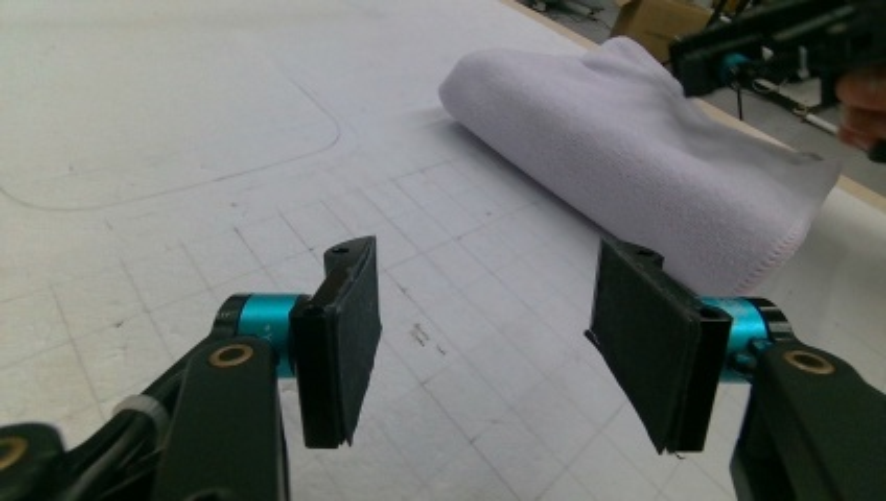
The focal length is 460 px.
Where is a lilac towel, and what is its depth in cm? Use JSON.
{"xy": [703, 193], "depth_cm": 19.5}
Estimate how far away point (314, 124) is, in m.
0.246
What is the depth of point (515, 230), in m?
0.220
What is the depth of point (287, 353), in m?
0.078
